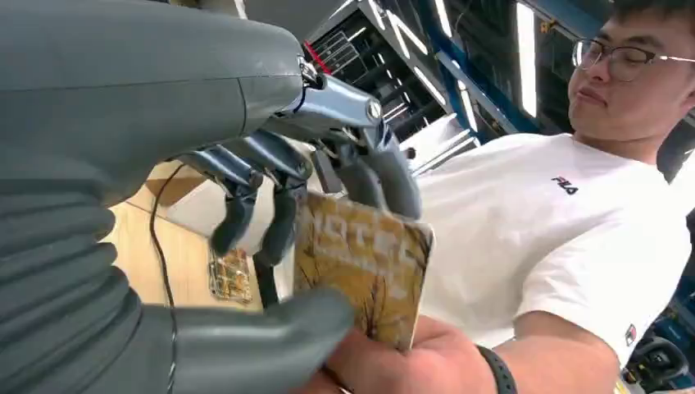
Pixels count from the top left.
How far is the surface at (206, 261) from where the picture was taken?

about 57.5 centimeters

